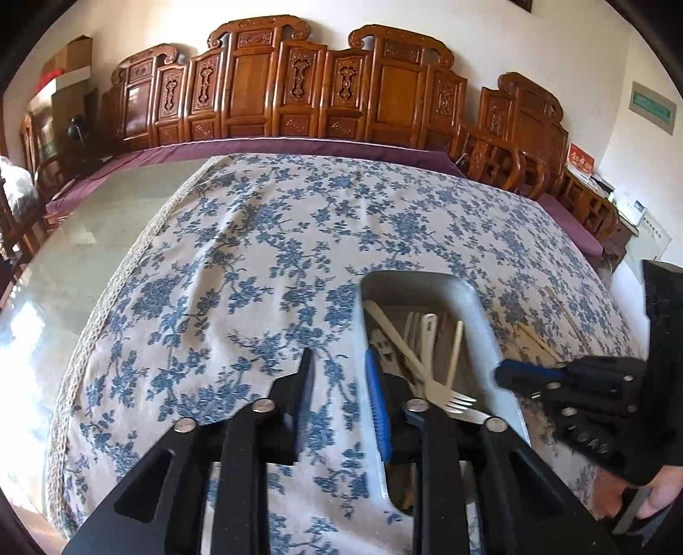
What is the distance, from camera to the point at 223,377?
0.21m

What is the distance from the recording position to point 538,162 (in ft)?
2.21

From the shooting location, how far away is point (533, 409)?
0.693ft

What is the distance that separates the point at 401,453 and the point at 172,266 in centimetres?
34.1

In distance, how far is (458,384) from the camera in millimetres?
232

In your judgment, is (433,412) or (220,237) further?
(220,237)

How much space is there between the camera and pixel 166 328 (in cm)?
23.2

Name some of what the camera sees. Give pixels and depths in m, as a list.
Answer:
- tabletop [260,258]: 0.322 m
- metal tray [466,313]: 0.257 m
- chopsticks [534,337]: 0.278 m

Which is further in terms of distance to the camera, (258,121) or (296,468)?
(258,121)

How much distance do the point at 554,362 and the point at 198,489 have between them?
0.39 m

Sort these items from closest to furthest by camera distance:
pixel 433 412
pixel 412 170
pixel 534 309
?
pixel 433 412, pixel 534 309, pixel 412 170

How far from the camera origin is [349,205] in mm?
434

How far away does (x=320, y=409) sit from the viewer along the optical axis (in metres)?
0.21

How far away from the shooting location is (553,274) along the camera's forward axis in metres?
0.39

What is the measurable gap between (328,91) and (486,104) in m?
0.83

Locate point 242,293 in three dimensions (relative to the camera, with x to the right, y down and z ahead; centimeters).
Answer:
(-11.0, 0.4, 27.9)

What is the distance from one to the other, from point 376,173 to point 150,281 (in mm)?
498

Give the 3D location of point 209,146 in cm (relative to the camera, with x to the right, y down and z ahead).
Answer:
(-59.7, -65.4, 95.5)
